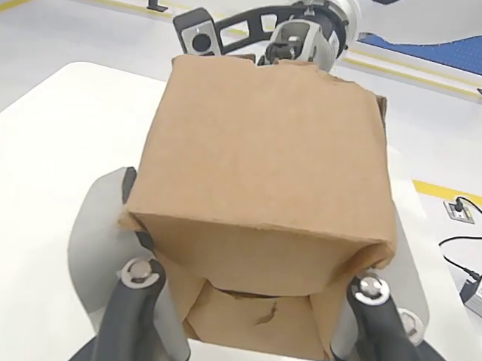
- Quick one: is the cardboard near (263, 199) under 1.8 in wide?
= No
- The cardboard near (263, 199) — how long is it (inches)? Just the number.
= 4.2
